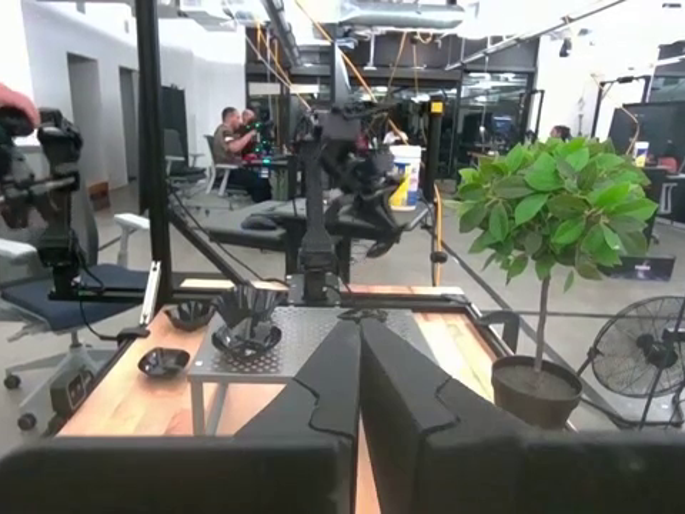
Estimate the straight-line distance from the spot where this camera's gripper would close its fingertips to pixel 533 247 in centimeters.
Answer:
49.1

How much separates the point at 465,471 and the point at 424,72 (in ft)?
20.679

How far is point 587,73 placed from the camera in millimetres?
5336

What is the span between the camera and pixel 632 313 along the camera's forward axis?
2.110 metres

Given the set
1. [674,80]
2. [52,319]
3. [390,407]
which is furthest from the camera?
[674,80]

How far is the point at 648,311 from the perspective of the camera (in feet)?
6.901

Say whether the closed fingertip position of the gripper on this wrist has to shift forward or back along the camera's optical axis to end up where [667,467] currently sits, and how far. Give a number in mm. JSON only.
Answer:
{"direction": "back", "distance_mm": 71}

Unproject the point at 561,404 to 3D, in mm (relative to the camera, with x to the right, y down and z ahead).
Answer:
(283, 192, 613)

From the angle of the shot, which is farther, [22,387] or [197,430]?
[22,387]

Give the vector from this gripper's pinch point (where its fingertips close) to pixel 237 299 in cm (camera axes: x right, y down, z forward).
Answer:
(-16.0, 4.3, 56.9)

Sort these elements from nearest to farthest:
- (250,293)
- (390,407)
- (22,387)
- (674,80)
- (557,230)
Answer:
(390,407)
(557,230)
(250,293)
(22,387)
(674,80)

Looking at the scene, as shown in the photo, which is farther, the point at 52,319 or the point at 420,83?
the point at 420,83

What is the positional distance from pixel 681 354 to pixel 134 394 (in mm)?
2312

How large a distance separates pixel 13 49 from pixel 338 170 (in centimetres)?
535.6

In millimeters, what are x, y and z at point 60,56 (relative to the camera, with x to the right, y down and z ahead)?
(-3189, -2268, 5025)

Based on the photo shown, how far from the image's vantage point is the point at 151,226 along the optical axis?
1.018 meters

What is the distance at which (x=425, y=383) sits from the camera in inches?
2.91

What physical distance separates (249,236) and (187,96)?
4732 millimetres

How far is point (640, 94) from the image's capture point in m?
5.127

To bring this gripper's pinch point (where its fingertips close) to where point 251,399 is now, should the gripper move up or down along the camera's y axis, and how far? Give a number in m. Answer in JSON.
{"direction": "down", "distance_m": 0.209}

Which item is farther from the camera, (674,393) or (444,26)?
(444,26)

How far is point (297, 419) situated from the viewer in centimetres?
6.1

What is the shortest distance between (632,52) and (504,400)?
5897 mm

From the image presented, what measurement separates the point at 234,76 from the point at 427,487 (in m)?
6.077

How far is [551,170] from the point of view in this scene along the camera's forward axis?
521 millimetres

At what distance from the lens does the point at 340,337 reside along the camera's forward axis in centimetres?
9.2

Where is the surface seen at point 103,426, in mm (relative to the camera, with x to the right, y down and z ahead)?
(-343, 243, 639)
